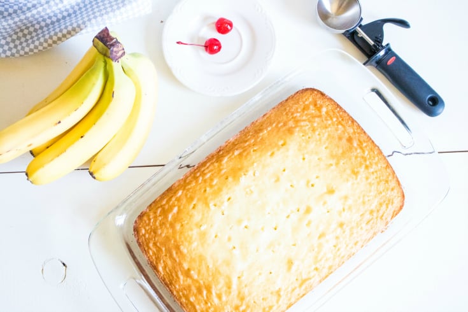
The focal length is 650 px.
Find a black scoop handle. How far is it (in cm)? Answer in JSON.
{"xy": [407, 81], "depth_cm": 97.5}
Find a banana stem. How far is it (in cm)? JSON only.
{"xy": [108, 45], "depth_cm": 82.8}
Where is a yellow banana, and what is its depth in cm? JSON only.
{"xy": [132, 124], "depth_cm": 89.4}
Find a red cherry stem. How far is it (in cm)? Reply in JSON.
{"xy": [190, 44], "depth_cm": 96.9}
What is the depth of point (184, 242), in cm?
89.1
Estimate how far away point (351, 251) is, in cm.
92.6
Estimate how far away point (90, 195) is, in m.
0.970
